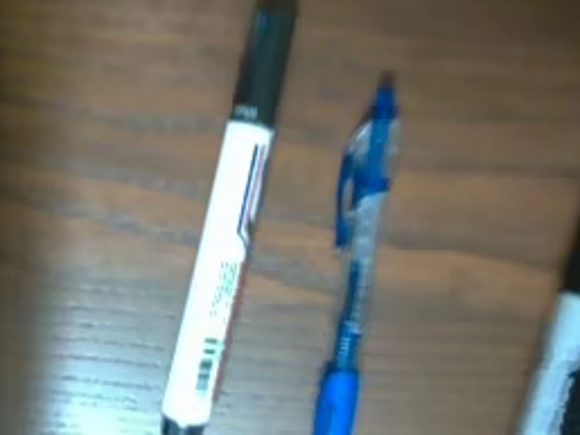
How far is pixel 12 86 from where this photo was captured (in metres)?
0.229

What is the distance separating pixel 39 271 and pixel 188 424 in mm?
68

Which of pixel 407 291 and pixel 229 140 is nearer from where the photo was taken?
pixel 229 140

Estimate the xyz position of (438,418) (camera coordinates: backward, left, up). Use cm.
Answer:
(-24.6, -4.7, -6.4)

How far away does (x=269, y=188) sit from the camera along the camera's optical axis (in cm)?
23.7

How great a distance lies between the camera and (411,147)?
9.40 inches

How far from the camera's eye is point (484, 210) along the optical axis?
0.242m

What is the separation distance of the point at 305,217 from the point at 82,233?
0.072 meters

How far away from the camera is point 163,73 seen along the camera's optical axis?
232 millimetres

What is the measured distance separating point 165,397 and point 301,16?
12.7cm

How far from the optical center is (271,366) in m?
0.242

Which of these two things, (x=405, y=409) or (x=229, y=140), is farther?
(x=405, y=409)

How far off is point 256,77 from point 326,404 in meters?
0.104

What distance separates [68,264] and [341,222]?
89 millimetres

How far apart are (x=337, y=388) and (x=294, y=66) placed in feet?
0.334

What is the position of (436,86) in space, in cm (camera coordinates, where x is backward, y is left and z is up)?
(-23.8, -4.7, 4.2)

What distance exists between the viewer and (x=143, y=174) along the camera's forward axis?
0.234 metres

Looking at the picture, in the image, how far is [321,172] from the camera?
238mm

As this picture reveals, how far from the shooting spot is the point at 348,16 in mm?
234

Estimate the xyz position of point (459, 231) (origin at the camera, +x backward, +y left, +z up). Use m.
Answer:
(-0.242, -0.054, -0.004)
